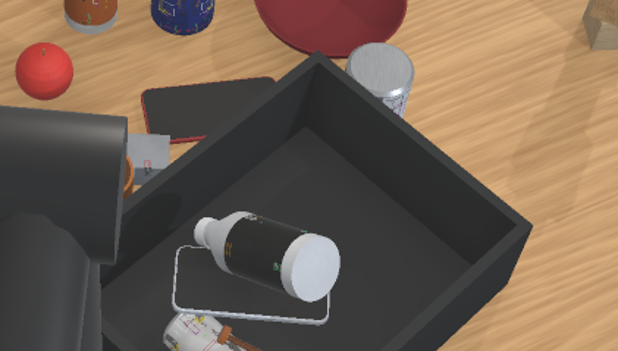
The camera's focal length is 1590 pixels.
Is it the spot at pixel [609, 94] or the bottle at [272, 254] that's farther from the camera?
The spot at pixel [609, 94], by depth.
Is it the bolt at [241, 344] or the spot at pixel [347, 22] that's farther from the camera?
The spot at pixel [347, 22], by depth.
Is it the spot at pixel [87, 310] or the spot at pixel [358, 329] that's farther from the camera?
The spot at pixel [358, 329], by depth.
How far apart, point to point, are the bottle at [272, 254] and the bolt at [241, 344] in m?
Somewhere around 0.11 meters.
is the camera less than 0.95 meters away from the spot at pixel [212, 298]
No.
